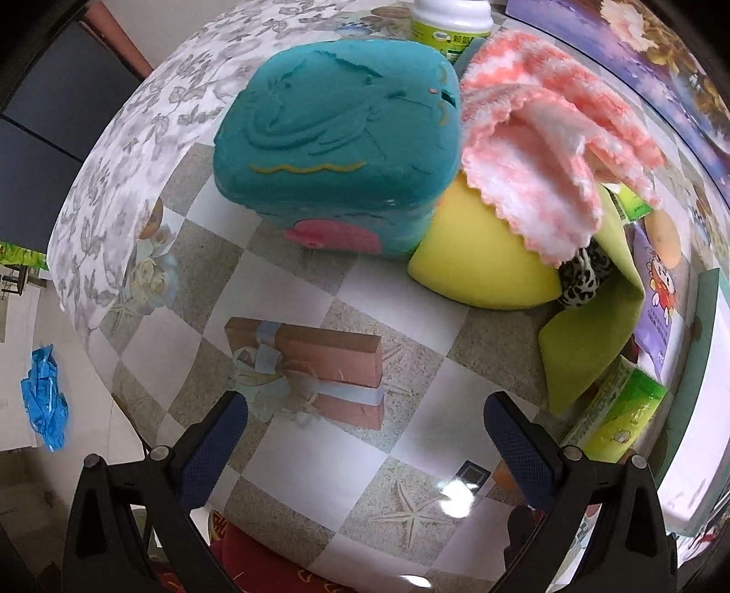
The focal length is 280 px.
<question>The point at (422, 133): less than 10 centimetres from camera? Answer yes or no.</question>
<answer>Yes</answer>
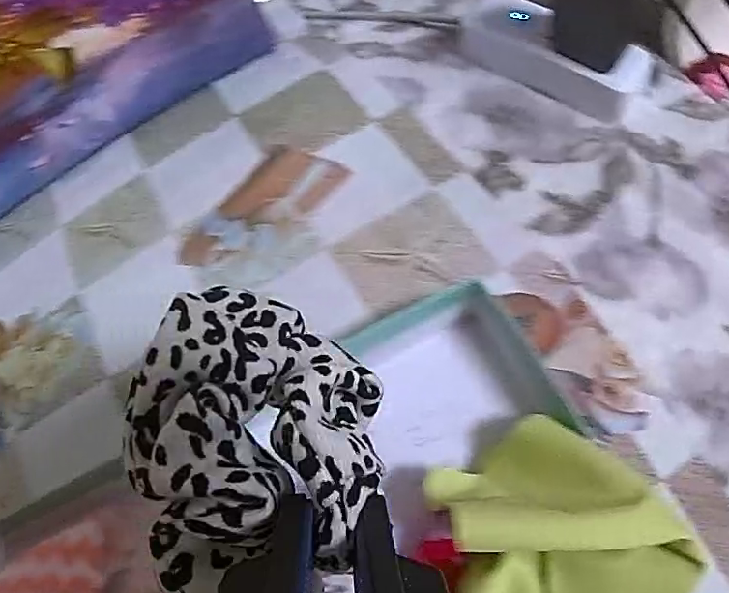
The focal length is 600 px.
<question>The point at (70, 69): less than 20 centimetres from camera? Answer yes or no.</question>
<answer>No</answer>
